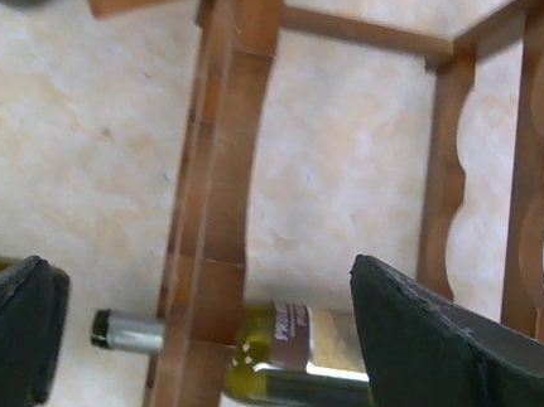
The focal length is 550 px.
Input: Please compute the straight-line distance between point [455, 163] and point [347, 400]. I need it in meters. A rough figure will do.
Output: Around 0.21 m.
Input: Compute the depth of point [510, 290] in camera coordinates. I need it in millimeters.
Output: I'd say 351 mm.
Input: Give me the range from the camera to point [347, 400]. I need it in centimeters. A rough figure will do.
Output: The depth is 37 cm.
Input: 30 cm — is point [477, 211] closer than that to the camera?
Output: no
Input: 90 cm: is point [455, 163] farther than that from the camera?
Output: no
